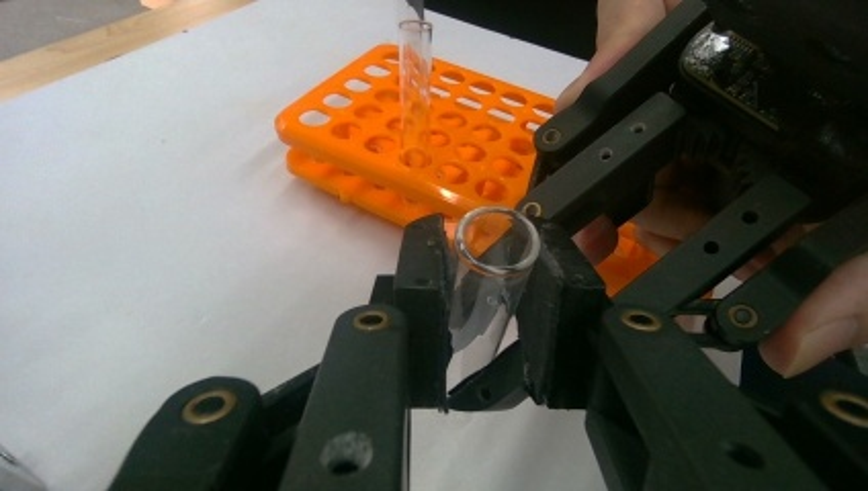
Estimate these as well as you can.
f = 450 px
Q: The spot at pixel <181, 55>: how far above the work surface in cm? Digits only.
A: 0.0
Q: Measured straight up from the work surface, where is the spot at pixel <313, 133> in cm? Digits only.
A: 4.7
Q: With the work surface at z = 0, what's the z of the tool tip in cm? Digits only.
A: 11.4
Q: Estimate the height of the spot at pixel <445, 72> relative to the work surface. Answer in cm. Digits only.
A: 4.7
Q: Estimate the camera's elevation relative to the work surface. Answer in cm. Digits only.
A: 19.9
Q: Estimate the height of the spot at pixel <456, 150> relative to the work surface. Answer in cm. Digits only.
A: 4.6
